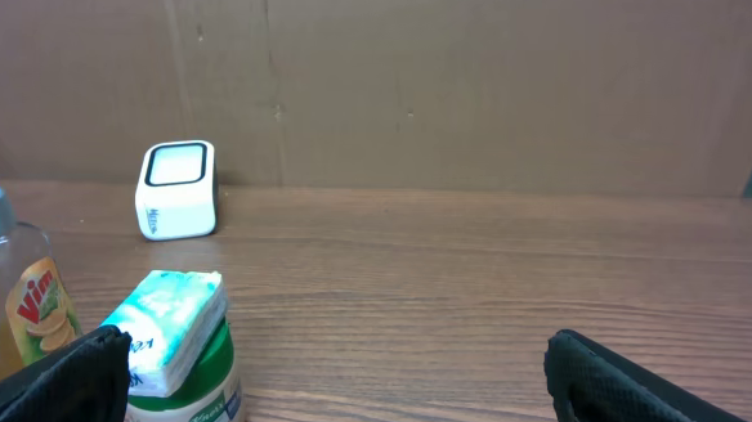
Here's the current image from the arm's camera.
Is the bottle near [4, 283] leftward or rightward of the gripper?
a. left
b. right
a
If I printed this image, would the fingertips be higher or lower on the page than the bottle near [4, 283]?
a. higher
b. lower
b
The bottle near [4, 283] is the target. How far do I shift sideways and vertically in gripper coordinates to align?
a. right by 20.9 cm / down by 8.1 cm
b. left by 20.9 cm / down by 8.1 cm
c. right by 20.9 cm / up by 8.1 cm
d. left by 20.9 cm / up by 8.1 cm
b
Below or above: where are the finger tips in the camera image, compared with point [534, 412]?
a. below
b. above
b
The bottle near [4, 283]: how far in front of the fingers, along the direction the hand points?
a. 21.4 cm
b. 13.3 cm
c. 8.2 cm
b
